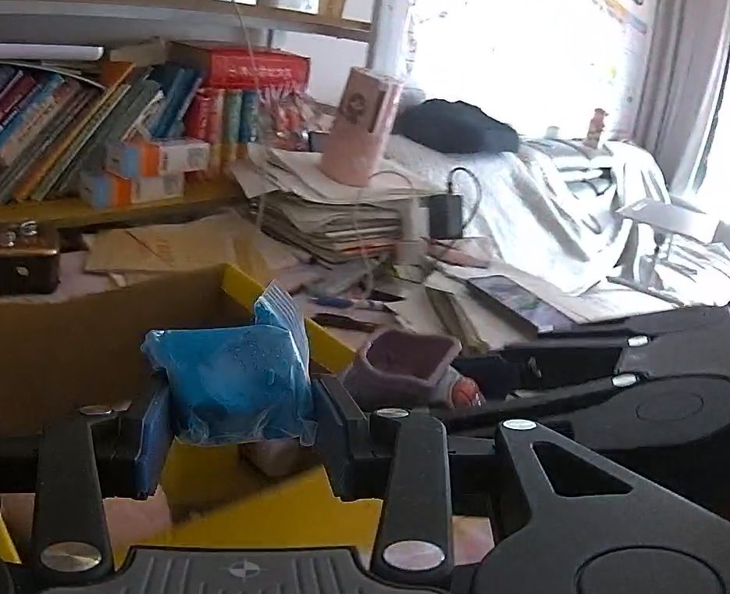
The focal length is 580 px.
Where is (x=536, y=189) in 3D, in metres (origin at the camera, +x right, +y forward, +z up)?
(0.525, 1.690, 0.308)

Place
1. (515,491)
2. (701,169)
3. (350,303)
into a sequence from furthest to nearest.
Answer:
(701,169)
(350,303)
(515,491)

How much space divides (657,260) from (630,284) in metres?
0.279

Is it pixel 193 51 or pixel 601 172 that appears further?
pixel 601 172

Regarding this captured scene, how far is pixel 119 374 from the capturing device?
410 mm

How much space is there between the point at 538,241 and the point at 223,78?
43.02 inches

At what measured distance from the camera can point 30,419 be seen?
367 mm

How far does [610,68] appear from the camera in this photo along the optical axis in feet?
8.582

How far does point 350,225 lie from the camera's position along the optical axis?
30.73 inches

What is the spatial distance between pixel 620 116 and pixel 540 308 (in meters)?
2.792

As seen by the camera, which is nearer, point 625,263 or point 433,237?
point 433,237

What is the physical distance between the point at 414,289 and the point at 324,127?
1.331 feet

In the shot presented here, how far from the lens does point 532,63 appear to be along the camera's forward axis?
1.967m

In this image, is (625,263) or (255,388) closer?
(255,388)

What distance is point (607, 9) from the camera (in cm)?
238.3

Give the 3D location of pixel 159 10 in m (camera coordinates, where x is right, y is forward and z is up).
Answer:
(-0.281, 0.726, 0.410)

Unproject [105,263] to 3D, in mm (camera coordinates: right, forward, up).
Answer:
(-303, 639, 38)

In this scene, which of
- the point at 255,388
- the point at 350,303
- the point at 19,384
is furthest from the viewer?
the point at 350,303

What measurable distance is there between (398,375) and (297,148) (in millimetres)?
774

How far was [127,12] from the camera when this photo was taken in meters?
0.696

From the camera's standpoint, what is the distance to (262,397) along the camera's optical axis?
0.142m

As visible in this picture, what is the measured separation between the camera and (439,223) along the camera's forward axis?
2.783 feet

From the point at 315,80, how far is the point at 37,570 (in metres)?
1.183
